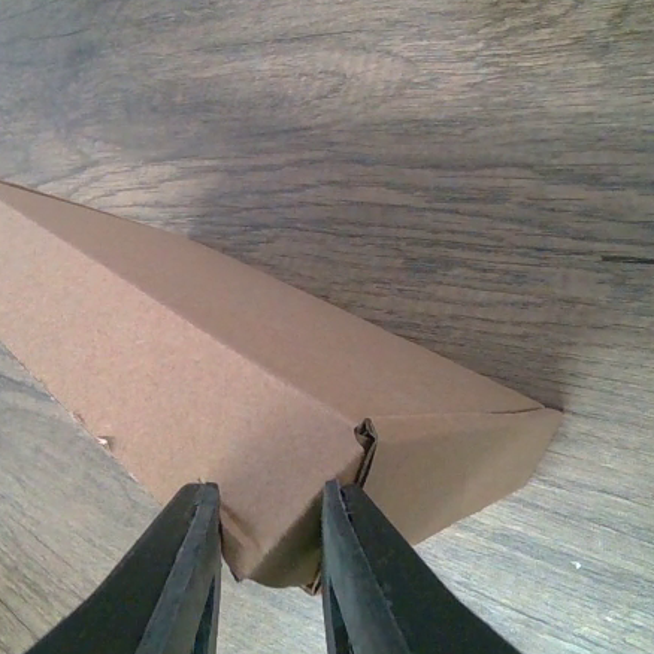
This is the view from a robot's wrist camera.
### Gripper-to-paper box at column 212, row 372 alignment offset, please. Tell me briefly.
Translate 0.4 inches to the left and 0.5 inches up.

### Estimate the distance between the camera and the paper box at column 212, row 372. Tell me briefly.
That's 4.4 inches.

